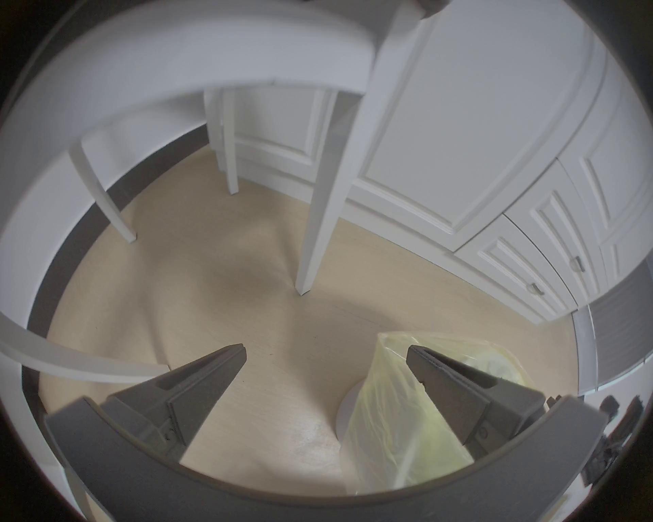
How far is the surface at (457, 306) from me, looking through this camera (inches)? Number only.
18.1

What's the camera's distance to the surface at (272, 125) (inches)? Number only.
13.2

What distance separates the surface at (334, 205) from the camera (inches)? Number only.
6.7

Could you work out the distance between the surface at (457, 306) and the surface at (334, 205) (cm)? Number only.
53.1

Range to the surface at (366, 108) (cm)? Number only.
9.1

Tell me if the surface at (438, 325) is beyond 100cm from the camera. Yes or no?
No.

